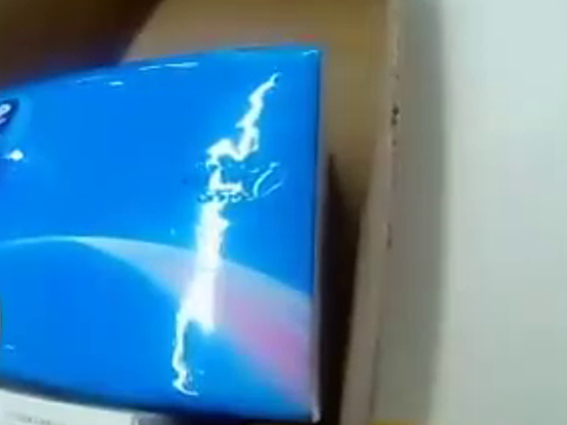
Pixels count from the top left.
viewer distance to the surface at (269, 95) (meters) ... 0.10
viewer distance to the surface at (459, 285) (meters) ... 0.13
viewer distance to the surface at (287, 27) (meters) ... 0.20
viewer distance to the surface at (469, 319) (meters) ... 0.13
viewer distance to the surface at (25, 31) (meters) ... 0.15
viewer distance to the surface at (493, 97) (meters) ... 0.17
